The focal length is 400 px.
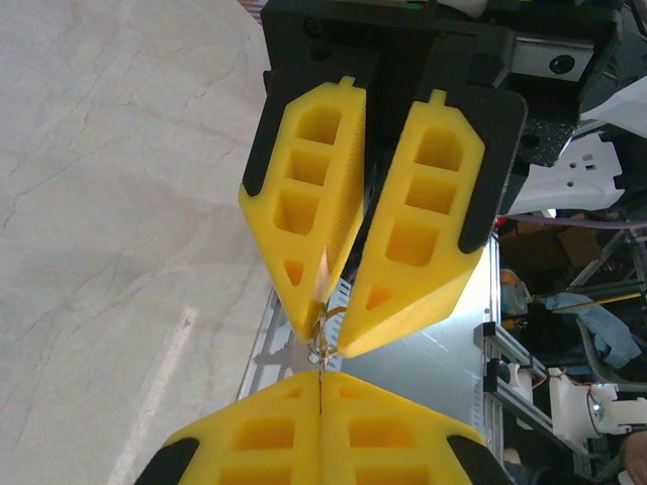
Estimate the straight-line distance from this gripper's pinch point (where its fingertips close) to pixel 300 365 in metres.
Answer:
0.378

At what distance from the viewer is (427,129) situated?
0.092 meters

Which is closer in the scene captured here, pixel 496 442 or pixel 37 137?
pixel 37 137

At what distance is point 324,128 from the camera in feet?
0.351

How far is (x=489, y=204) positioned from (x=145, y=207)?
1.159 feet

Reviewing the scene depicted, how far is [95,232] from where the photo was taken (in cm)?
33.8

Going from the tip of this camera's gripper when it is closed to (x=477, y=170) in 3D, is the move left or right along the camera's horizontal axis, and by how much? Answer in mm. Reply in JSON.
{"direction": "right", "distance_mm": 35}

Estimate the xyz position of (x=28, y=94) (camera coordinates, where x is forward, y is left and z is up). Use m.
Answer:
(0.329, 0.242, 0.125)

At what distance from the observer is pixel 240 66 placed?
1.688 feet

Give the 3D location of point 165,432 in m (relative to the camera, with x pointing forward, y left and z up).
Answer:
(0.336, 0.130, -0.161)

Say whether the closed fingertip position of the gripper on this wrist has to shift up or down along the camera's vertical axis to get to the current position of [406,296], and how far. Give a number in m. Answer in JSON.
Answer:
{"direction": "up", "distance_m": 0.024}

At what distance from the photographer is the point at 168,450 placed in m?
0.060

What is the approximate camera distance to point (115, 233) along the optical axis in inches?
13.77

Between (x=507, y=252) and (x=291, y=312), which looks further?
(x=507, y=252)

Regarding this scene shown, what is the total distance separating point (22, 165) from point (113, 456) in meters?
0.241

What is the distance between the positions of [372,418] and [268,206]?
0.054 meters

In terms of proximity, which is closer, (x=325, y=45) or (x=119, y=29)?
(x=325, y=45)

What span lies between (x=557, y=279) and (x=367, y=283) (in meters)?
3.873

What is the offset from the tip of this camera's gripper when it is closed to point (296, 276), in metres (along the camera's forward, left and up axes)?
(0.004, 0.006, 0.027)

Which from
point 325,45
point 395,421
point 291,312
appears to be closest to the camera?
point 395,421

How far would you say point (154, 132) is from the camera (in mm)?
402

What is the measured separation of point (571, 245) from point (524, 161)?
3564 mm

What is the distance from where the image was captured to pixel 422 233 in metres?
0.091

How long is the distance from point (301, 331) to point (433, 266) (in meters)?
0.033

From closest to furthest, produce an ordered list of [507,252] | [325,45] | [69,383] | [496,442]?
[325,45], [69,383], [496,442], [507,252]

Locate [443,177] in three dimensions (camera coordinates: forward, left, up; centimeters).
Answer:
(8.9, -2.8, 1.5)

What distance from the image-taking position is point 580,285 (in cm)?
333.3
